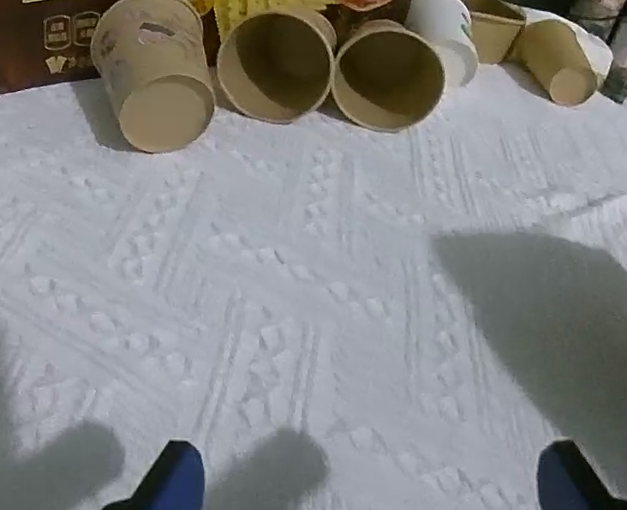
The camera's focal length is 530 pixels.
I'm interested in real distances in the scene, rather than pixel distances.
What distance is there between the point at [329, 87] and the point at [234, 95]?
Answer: 6.4 cm.
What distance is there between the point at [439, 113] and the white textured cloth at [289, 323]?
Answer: 25.1 cm.
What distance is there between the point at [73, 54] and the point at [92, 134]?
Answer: 8.2 cm.
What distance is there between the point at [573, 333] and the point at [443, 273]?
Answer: 7.7 cm.
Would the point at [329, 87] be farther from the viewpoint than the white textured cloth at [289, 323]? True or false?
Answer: True.
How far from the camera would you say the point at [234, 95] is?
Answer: 33.6 cm.
